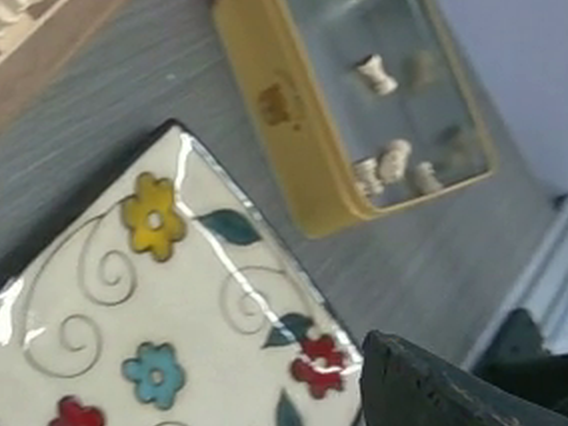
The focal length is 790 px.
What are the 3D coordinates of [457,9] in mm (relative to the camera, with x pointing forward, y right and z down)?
(823, 167, -201)

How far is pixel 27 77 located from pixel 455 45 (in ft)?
1.688

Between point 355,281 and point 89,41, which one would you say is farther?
point 355,281

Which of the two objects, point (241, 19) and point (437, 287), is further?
point (437, 287)

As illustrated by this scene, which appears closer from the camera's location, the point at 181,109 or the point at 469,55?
the point at 181,109

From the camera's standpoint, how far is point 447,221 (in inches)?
26.30

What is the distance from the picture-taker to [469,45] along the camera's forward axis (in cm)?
83.3

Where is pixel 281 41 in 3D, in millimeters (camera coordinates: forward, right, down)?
(506, -3, -108)

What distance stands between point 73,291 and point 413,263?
0.312 meters

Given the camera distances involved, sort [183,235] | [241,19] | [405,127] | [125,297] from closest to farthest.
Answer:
[125,297]
[183,235]
[241,19]
[405,127]

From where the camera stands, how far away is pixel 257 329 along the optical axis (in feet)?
1.503

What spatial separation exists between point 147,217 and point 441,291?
288mm

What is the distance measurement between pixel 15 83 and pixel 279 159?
19.9 centimetres

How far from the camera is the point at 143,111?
1.523ft

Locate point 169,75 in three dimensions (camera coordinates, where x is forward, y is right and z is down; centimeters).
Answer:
(48.9, -7.2, -8.6)

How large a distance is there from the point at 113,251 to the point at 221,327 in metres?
0.080

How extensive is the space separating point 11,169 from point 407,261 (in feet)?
1.070

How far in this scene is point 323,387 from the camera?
1.569 feet

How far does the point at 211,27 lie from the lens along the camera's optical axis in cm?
53.3

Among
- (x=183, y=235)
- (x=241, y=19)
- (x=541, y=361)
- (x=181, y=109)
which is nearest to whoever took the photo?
(x=183, y=235)

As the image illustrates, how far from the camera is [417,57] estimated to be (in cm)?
65.8

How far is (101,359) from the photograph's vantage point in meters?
0.375

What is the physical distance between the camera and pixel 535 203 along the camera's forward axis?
0.792m
